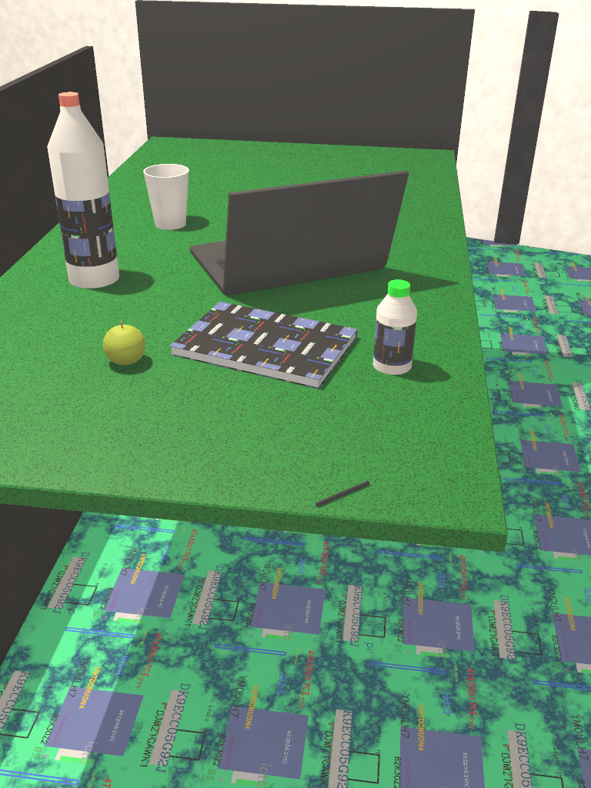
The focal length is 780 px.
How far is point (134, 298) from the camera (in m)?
1.326
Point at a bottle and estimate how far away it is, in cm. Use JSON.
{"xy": [395, 330], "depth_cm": 108.6}
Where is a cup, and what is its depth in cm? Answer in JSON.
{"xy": [168, 194], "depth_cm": 154.2}
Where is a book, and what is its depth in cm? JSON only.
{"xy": [266, 344], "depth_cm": 116.5}
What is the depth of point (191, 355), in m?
1.152
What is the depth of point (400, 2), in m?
3.673
